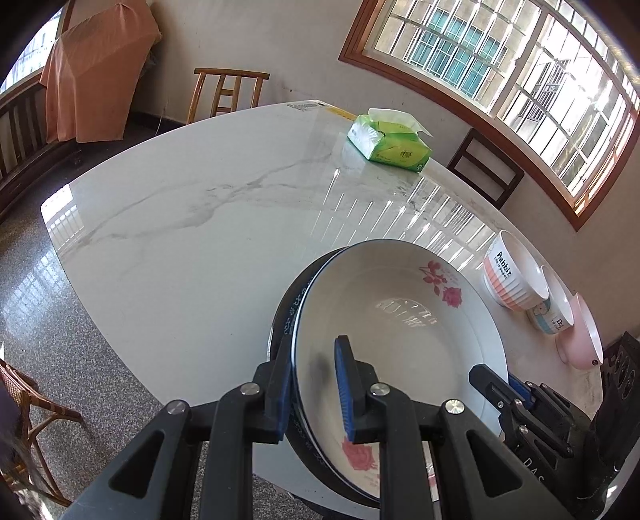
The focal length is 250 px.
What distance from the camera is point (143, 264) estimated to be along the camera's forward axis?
0.16m

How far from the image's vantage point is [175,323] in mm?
144

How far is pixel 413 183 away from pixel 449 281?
28.0 cm

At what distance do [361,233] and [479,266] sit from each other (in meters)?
0.20

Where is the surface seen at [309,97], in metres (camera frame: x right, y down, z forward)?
(-0.029, -0.907, 1.005)

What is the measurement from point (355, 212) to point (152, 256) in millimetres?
214

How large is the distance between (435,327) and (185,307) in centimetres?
18.4

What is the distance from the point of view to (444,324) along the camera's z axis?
0.17 meters

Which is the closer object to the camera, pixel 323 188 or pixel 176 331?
pixel 176 331

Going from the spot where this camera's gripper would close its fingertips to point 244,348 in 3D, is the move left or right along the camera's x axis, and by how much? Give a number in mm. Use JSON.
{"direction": "left", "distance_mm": 46}

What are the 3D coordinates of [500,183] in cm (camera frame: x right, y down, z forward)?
(87.5, -44.0, 85.7)

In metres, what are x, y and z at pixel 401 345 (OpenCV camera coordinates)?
(0.059, 0.047, 0.158)

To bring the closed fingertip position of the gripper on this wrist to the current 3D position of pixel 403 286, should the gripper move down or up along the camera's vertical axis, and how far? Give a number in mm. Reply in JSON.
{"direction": "up", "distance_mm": 28}

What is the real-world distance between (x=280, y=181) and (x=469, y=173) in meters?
1.07

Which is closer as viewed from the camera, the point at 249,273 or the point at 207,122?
the point at 249,273

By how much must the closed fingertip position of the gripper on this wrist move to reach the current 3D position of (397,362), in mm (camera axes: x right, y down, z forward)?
(56, 23, 22)

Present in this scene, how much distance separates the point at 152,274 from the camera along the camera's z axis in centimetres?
15.7

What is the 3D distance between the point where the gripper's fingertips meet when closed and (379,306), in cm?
5.3

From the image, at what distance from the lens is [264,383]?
82 mm

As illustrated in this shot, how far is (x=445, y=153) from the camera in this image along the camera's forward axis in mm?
918

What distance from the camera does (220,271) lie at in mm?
178

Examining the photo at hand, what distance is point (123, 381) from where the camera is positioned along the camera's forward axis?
59.9 centimetres

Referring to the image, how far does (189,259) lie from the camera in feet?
0.57

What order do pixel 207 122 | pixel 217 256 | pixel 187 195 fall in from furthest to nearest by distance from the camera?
1. pixel 207 122
2. pixel 187 195
3. pixel 217 256

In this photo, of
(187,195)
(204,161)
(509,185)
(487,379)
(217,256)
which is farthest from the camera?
(509,185)

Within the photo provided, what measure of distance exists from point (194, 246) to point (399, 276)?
6.33 inches
